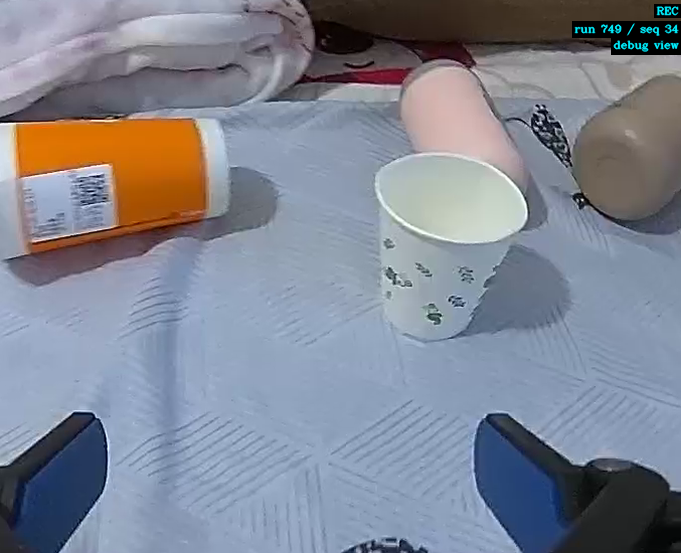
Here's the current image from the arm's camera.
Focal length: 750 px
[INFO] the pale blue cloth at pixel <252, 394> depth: 37.0cm
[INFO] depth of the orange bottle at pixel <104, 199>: 39.1cm
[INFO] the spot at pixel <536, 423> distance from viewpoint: 37.2cm
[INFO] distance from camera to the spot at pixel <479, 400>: 38.0cm
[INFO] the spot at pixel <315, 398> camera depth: 37.3cm
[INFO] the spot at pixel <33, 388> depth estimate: 35.7cm
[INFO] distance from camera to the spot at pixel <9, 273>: 41.2cm
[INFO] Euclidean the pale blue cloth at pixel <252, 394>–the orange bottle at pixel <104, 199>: 13.3cm
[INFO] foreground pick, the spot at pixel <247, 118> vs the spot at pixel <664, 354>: The spot at pixel <664, 354>
